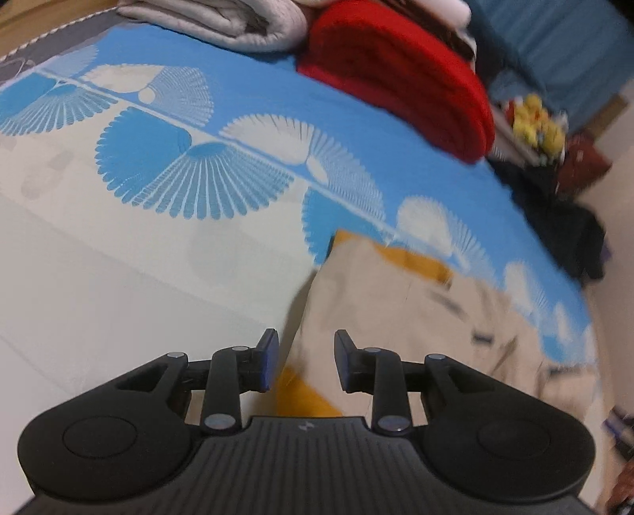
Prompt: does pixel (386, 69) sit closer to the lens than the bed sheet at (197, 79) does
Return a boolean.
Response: False

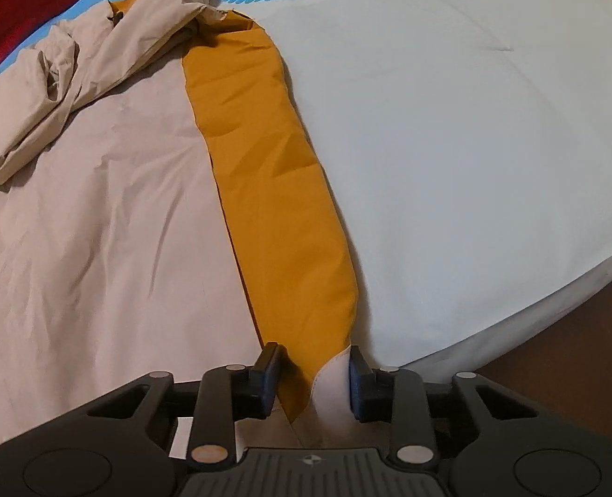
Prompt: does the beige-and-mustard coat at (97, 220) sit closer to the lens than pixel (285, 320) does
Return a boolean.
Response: False

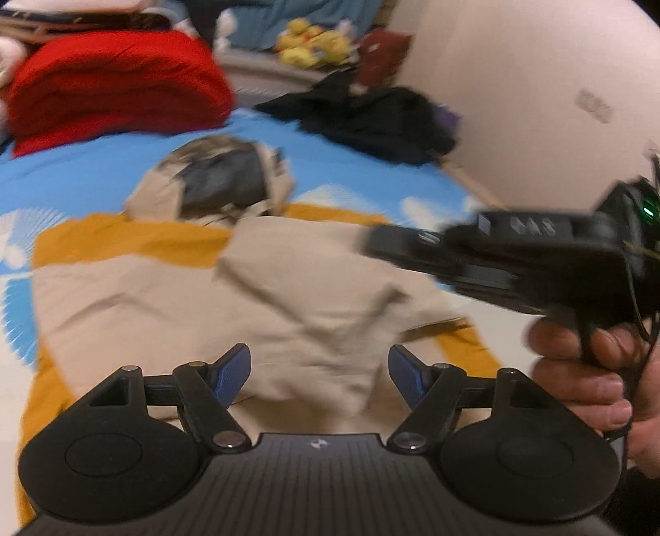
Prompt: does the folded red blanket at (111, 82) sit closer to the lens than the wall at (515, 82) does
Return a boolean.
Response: True

